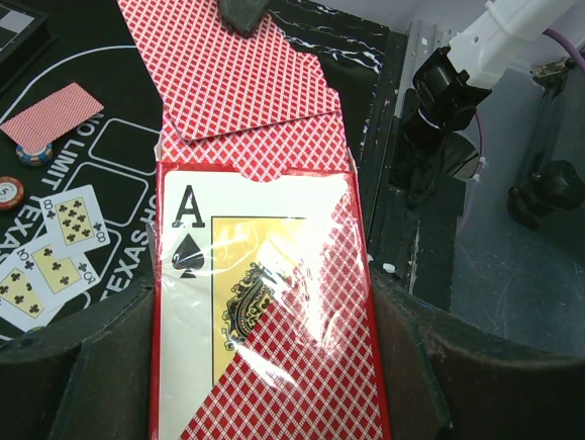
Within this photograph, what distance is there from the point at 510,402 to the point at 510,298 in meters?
0.551

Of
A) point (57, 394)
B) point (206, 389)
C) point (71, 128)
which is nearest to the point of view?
point (57, 394)

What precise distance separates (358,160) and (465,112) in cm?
15.4

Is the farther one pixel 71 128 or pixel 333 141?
pixel 71 128

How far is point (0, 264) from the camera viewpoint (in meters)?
0.424

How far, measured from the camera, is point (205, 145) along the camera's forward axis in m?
0.130

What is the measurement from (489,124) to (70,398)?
2.442ft

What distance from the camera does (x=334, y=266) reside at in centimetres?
12.0

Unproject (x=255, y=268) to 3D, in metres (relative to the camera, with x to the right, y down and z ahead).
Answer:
(-0.011, 0.014, 0.115)

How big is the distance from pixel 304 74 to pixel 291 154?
1.78 inches

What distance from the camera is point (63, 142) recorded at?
50.8 cm

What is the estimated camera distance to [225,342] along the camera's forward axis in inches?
4.14

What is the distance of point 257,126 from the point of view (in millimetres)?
141

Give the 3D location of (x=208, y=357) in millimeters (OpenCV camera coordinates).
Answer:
(-22, 36, 103)

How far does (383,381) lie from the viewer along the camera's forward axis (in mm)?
110

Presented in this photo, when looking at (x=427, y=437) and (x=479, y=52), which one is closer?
(x=427, y=437)

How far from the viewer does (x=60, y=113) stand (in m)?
0.508

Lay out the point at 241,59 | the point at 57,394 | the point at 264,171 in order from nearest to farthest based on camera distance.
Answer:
the point at 57,394 → the point at 264,171 → the point at 241,59

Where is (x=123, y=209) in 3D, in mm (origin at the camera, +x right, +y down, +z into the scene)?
(-210, -13, 482)

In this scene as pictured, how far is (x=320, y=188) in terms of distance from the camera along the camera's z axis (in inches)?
5.16

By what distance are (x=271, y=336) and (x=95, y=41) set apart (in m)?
0.651

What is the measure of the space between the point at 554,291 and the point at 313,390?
571 mm
